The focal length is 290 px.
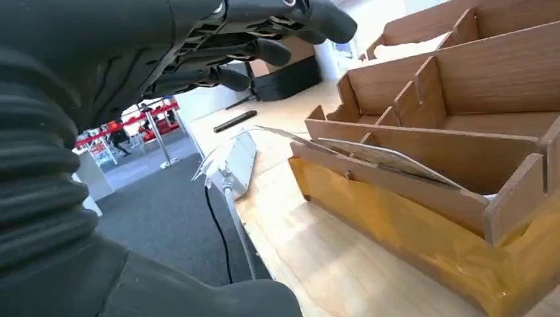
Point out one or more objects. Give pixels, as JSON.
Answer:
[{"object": "thin flat sheet", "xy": [386, 159]}]

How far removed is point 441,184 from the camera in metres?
0.123

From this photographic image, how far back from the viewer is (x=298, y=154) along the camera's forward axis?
0.844 feet

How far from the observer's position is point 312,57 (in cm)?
107.2
